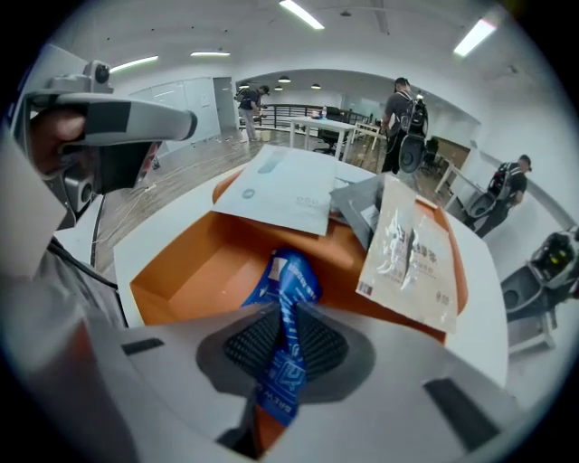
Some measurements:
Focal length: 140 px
estimated depth of the beige packet at [413, 250]: 7.6 cm
range to the orange tray at [182, 271]: 12.0 cm
lens-to-point at [348, 188] distance: 9.2 cm
depth to the point at [328, 209]: 10.0 cm
nearest to cam (the point at [235, 164]|the point at [300, 146]): the point at [235, 164]
the point at [293, 236] range from camera: 9.9 cm
the point at [268, 165] camera distance: 13.7 cm
